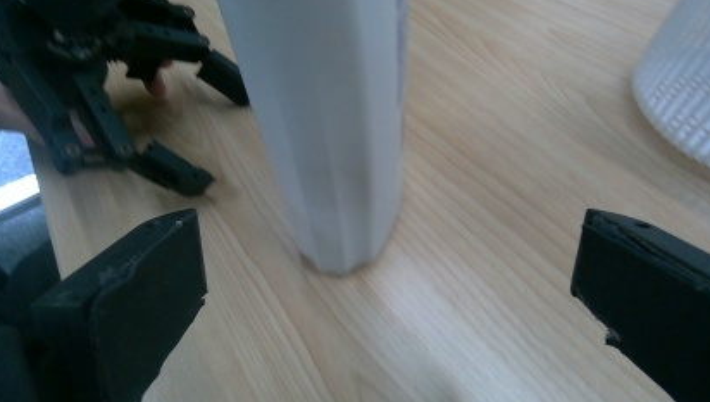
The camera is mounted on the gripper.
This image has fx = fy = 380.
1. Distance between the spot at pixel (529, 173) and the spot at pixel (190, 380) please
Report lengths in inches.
I get 8.3 in.
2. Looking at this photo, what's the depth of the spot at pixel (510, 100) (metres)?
About 0.261 m from the camera.
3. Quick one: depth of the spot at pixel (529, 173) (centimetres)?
The depth is 22.3 cm.
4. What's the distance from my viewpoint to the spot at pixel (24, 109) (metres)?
Estimated at 0.183 m.
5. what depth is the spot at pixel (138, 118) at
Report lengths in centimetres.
About 27.6 cm from the camera.
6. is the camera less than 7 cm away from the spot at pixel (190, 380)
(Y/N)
N.
